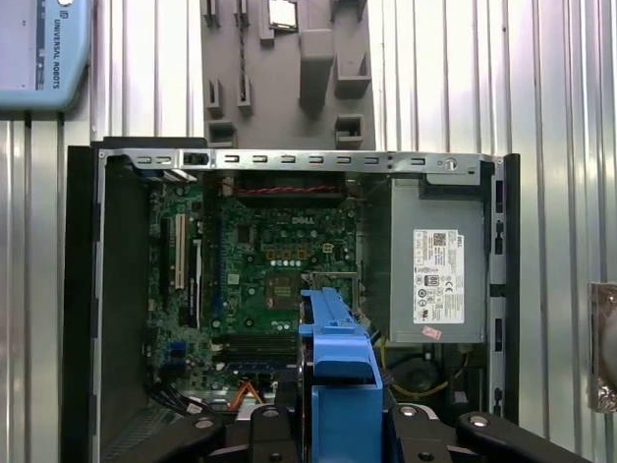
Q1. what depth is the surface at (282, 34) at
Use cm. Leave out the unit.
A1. 47.9

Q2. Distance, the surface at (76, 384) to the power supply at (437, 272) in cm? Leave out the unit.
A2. 29.9

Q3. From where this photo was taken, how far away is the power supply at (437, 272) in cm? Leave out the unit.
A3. 32.1

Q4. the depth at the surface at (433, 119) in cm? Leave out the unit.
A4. 49.1

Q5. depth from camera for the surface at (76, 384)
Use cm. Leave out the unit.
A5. 29.6

